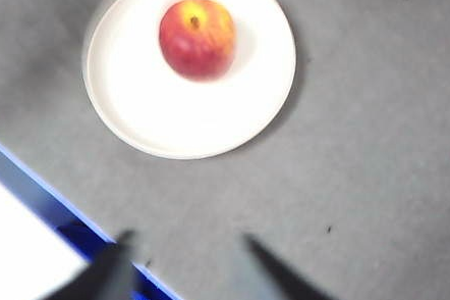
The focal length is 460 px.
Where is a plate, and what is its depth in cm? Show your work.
Pixel: (174, 116)
Edge pixels: (82, 59), (294, 59)
Size in the image = 294 - 82 = 212 px
Physical size: about 20.4 cm
Depth = focal length * physical size / size in the image = 460 * 20.4 / 212 = 44.3 cm
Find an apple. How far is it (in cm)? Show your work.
Pixel: (197, 27)
Edge pixels: (159, 39), (234, 39)
Size in the image = 234 - 159 = 75 px
Physical size: about 6.7 cm
Depth = focal length * physical size / size in the image = 460 * 6.7 / 75 = 41.1 cm
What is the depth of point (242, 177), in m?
0.428
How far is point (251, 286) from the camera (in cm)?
10.0
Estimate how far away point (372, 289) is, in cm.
38.9
